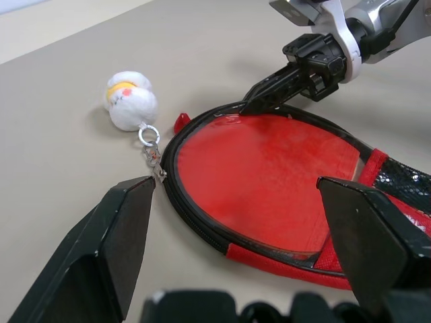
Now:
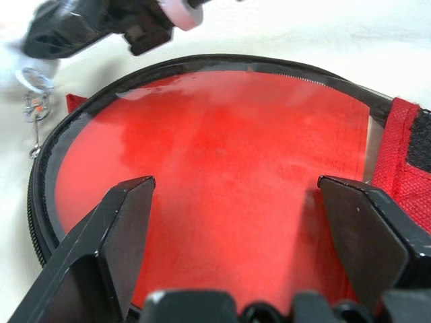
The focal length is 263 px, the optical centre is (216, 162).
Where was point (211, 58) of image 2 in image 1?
[285, 110]
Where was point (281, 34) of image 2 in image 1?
hidden
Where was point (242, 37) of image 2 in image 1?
hidden
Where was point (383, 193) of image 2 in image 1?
on the gripper
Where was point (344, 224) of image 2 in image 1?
on the gripper
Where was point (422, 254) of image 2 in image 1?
on the gripper
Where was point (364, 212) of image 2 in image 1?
on the gripper
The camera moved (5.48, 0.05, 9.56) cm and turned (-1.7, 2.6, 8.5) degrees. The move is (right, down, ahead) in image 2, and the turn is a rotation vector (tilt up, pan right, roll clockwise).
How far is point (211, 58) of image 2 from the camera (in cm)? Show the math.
Match in image 1: (285, 110)
Lens distortion: small
Corrected for the turn = (285, 110) rotated by (1.7, -2.6, -8.5) degrees = (264, 94)
Parallax in x = 264 - 211 = 53 px
Pixels from centre = 264 - 216 = 48 px
Depth = (focal length · move right - pixels from centre · move ahead) / parallax = (263 · 5.48 - 48 · 9.56) / 53 = (1441.24 - 458.88) / 53 = 982.36 / 53 = 18.5 cm
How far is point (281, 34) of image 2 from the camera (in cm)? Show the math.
Match in image 1: hidden, so can't triangulate
Estimated depth ≈ 23.0 cm
